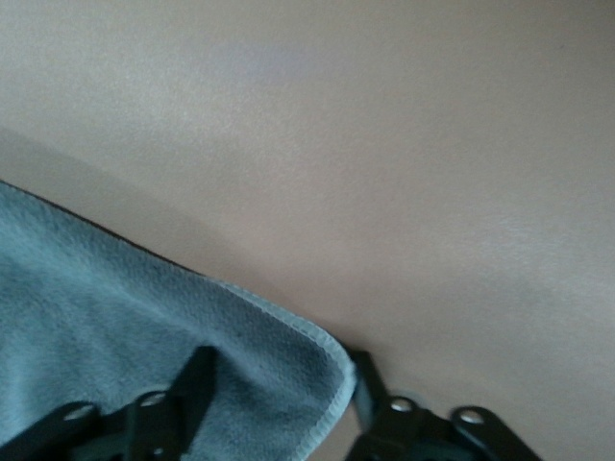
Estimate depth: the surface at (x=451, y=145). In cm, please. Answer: approximately 14.5cm
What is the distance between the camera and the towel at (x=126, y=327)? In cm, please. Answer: approximately 14.9cm
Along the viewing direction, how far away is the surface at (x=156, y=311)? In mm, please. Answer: approximately 145mm
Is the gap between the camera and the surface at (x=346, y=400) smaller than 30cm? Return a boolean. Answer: true
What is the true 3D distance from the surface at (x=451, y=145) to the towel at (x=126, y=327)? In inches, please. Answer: approximately 5.9in
